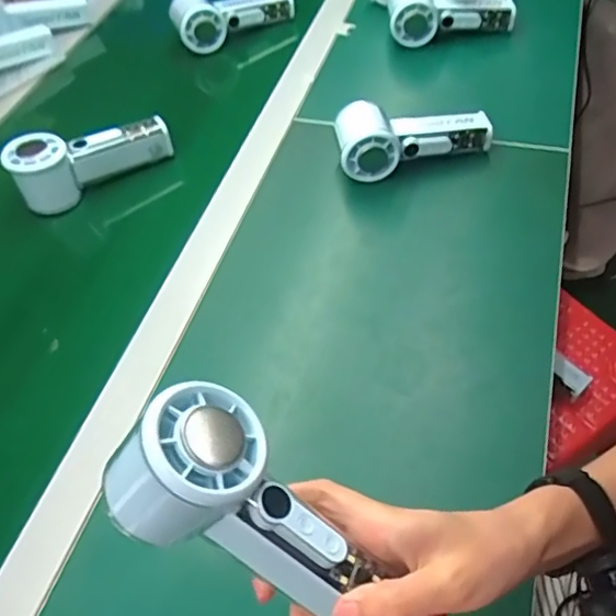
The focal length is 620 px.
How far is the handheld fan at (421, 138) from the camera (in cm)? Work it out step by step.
Edge pixels: (338, 146), (489, 120)
Real size ≈ 14.9 cm
Size in pixels = sqrt((489 - 338)^2 + (146 - 120)^2) = 153 px
Depth = focal length * real size / size in pixels = 620 * 14.9 / 153 = 60.4 cm
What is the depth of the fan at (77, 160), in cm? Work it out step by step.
Edge pixels: (16, 187), (159, 116)
Real size ≈ 16.2 cm
Size in pixels = sqrt((159 - 16)^2 + (187 - 116)^2) = 160 px
Depth = focal length * real size / size in pixels = 620 * 16.2 / 160 = 62.8 cm
